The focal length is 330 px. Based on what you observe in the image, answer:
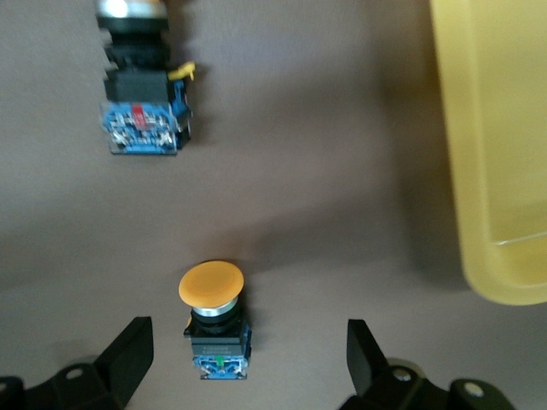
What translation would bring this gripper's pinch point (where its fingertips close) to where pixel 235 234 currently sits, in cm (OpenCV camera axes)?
(-1.4, -4.2, 4.4)

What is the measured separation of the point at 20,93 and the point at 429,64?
0.21 metres

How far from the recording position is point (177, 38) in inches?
6.46

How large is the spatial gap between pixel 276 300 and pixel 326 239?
2.27 inches

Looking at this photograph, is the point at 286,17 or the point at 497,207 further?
the point at 497,207

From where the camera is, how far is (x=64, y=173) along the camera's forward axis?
0.20m

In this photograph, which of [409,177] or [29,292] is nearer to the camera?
[409,177]

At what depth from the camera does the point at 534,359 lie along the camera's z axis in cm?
24.0

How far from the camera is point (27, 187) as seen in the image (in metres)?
0.20

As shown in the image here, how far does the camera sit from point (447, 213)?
0.20 m

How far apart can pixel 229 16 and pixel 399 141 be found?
10.8 centimetres

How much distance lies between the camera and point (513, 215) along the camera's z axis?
19.5 centimetres

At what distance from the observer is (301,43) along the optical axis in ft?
0.53

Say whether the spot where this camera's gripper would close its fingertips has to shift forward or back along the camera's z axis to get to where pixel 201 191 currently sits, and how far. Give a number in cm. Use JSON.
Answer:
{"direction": "forward", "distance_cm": 3.3}

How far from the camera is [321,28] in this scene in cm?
15.9

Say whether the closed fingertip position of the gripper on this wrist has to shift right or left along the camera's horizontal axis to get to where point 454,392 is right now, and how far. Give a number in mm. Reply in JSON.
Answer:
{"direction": "right", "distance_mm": 63}

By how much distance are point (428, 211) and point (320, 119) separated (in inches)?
3.35

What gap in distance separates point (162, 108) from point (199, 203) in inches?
2.62

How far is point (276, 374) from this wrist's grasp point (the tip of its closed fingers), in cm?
11.8

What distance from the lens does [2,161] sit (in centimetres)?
19.3

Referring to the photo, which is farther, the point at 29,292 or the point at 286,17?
the point at 29,292

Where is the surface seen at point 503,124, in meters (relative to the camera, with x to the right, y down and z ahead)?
(0.121, -0.044, 0.173)

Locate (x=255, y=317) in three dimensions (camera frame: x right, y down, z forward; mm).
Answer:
(-14, 79, 235)

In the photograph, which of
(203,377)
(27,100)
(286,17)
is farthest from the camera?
(203,377)

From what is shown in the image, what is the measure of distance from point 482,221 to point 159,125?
6.44 inches

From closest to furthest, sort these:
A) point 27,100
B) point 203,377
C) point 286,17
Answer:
1. point 286,17
2. point 27,100
3. point 203,377

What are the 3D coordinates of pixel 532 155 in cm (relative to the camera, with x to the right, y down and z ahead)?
(14.1, -2.8, 18.0)
